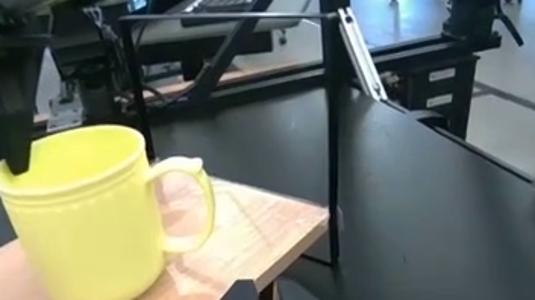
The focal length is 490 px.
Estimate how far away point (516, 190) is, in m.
0.42
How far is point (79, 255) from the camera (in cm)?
27.6
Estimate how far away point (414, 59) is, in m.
0.77
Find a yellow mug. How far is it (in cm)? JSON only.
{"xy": [81, 202], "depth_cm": 26.1}
